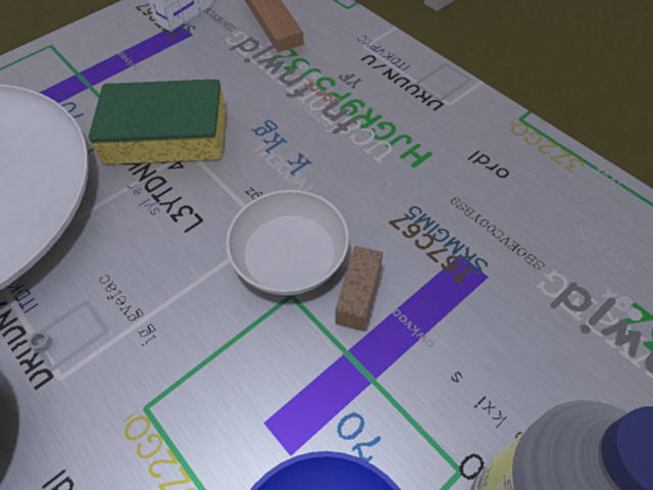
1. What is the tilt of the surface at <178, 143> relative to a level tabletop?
Around 88 deg.
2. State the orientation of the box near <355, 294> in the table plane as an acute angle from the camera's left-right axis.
Around 74 deg.
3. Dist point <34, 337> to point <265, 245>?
Around 0.172 metres.
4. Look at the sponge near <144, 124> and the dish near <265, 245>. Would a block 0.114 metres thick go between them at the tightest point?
No.
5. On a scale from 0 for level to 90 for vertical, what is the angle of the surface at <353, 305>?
Around 0 deg.
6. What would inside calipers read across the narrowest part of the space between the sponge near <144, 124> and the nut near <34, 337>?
Around 0.156 metres.
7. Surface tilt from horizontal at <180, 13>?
Around 90 deg.
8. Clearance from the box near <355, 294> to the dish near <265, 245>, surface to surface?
Around 0.004 metres.
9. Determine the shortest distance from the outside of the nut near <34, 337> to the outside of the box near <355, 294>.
Around 0.197 metres.
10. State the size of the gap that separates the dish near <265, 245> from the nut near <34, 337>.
Around 0.133 metres.
